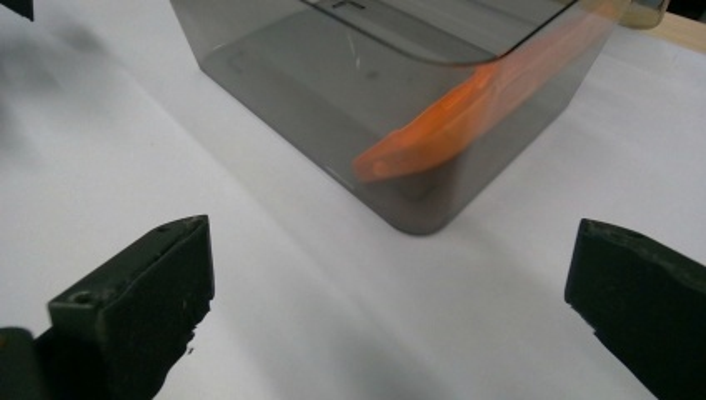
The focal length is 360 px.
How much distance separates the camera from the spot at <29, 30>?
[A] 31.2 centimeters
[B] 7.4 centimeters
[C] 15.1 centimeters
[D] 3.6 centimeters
A
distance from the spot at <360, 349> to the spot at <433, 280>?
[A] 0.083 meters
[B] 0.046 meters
B
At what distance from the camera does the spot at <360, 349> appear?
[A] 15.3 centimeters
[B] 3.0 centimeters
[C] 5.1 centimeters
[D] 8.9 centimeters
A
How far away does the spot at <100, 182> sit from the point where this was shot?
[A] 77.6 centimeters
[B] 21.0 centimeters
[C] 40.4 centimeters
B
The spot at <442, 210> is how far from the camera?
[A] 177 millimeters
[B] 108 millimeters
A
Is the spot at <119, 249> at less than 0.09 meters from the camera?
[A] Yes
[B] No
B
